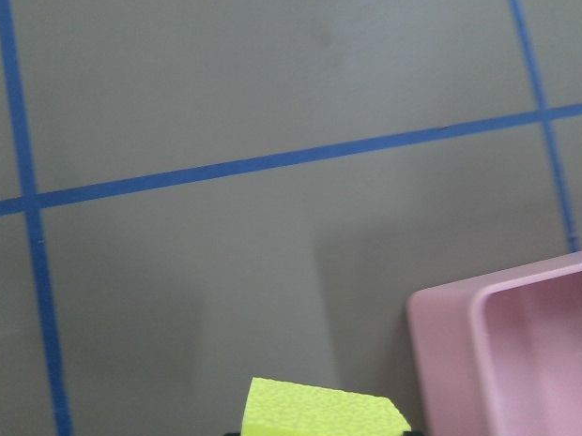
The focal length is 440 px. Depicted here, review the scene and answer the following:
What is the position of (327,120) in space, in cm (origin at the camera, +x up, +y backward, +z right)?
(8.6, -38.4, 3.2)

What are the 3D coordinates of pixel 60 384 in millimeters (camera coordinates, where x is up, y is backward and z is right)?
(-124, -324, -171)

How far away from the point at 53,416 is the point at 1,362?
55 millimetres

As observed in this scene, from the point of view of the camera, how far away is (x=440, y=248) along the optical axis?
0.396 metres

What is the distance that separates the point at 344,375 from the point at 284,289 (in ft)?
0.289

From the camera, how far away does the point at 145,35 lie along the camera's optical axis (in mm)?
359

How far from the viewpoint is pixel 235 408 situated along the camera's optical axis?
0.348 metres

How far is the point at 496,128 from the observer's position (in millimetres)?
417

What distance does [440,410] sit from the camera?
1.120 feet

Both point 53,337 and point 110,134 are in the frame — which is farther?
point 110,134

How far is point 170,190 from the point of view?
0.352 m

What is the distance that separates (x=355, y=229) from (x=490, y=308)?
0.483 ft

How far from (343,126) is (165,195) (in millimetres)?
164

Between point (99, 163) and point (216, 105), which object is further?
point (216, 105)

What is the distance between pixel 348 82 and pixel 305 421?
31.2 centimetres

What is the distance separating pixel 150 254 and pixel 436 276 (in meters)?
0.248

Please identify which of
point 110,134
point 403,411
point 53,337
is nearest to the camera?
point 53,337

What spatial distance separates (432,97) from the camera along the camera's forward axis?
407mm

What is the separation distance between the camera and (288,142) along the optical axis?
0.375 metres

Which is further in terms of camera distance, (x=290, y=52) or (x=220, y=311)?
(x=290, y=52)

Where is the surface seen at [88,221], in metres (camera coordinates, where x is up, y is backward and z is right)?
(-0.003, -0.338, -0.157)

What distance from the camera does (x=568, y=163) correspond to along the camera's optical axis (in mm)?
432

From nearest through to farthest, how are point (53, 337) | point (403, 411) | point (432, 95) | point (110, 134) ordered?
point (53, 337), point (110, 134), point (403, 411), point (432, 95)
